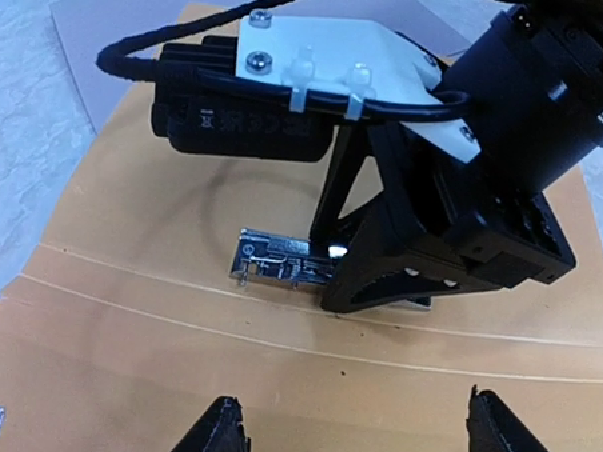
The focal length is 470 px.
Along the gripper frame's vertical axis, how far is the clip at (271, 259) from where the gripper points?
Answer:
It's 4.0 cm down.
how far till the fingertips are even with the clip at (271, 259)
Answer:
11.6 cm from the fingertips.
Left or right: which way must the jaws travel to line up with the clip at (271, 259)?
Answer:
left
